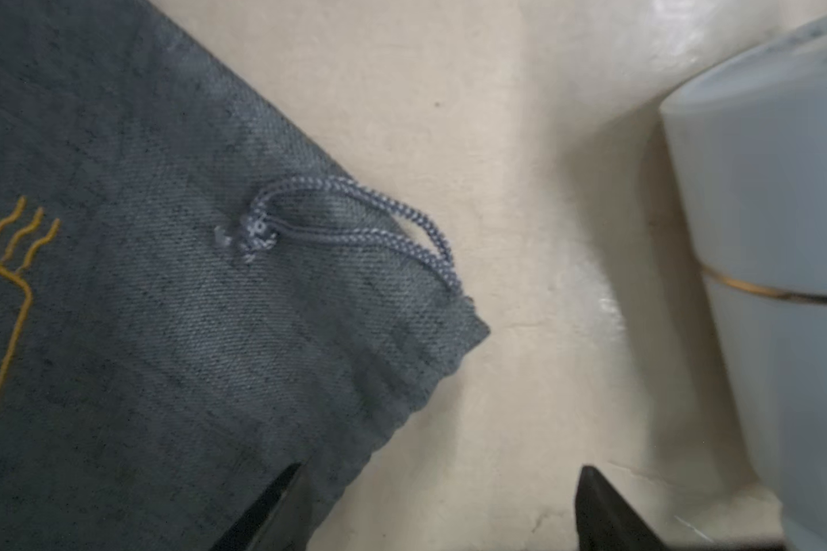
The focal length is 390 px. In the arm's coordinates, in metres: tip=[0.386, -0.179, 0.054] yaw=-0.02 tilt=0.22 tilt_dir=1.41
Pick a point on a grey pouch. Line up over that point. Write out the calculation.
Grey pouch: at (122, 291)
Spot straight below the gripper: (443, 400)
Error right in the image ≈ -0.092 m
Error up in the image ≈ 0.039 m
Image right, in the arm's axes = (cos(yaw), sin(yaw)) = (cos(-0.02), sin(-0.02)) = (1.000, -0.020)
Image up, in the arm's axes = (-sin(yaw), cos(yaw)) = (0.020, 1.000)
Move = error right × image right + error up × image up = -0.092 × (1.000, -0.020) + 0.039 × (0.020, 1.000) = (-0.091, 0.041) m
New position = tip + move = (0.386, -0.179) + (-0.091, 0.041) = (0.295, -0.138) m
Distance to move = √((-0.091)² + 0.041²) = 0.100 m
Already lined up (within 0.02 m)? 0.100 ≥ 0.02, so no
